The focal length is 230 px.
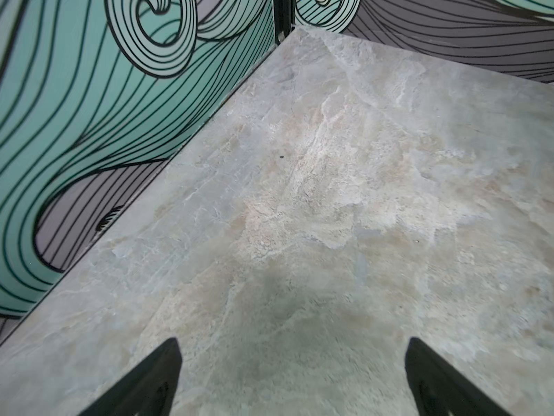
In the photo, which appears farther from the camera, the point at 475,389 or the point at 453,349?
the point at 453,349

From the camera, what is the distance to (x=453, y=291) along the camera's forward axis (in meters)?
0.173

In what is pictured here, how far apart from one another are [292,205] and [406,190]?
0.115m

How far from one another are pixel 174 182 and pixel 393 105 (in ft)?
0.911

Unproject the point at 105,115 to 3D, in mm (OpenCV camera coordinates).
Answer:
(-168, -84, 244)

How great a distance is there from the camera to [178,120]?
0.322m

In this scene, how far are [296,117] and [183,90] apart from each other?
0.150 meters

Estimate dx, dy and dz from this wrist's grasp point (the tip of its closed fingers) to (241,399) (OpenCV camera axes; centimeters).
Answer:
(-2.9, 6.2, 5.6)

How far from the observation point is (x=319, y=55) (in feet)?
1.190

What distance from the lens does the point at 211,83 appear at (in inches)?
13.81

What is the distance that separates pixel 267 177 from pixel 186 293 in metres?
0.124

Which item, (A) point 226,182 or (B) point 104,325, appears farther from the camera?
(A) point 226,182

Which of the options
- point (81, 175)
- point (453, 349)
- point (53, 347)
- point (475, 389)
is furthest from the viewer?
point (81, 175)

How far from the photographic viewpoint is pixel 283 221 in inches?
8.51

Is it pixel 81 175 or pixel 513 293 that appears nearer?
pixel 513 293

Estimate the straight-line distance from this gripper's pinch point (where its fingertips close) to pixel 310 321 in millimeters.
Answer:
83

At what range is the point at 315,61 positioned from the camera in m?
0.354

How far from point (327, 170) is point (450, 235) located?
0.415ft

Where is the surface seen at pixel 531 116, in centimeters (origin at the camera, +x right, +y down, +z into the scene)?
(31.8, -10.7, 27.1)

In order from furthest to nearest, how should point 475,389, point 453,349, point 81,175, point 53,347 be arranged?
point 81,175, point 53,347, point 453,349, point 475,389

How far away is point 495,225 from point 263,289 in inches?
8.53

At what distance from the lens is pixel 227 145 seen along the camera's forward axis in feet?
0.899

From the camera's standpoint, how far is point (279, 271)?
19.1 cm

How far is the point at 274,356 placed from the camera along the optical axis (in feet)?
0.525

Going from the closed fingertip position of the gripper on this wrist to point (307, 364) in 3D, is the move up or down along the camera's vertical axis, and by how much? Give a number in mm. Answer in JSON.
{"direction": "down", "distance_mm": 47}

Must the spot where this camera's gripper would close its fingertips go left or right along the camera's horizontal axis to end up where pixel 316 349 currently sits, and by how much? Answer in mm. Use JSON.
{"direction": "right", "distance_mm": 22}

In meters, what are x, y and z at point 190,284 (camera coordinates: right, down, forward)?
(-0.069, 0.058, 0.192)
